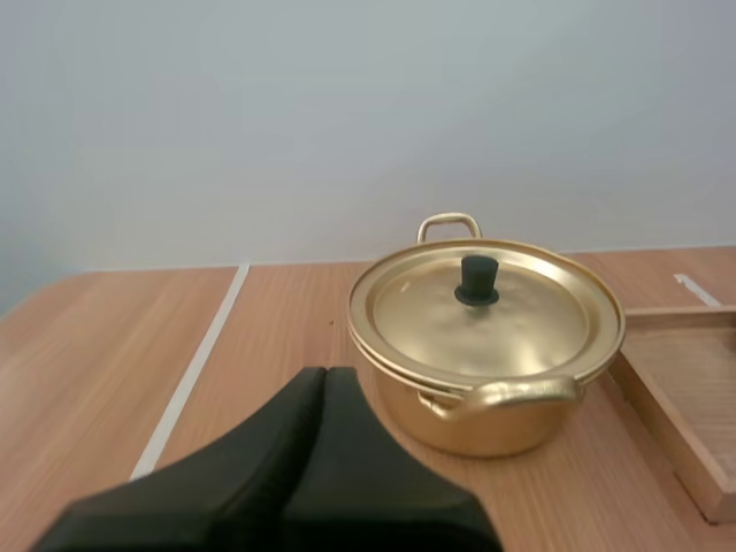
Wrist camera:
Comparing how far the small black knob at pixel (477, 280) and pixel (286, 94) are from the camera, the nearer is the small black knob at pixel (477, 280).
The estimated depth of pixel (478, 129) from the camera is 43.2 cm.
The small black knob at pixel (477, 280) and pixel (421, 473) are 21.8 cm apart.
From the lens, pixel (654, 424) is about 27.2 cm away.
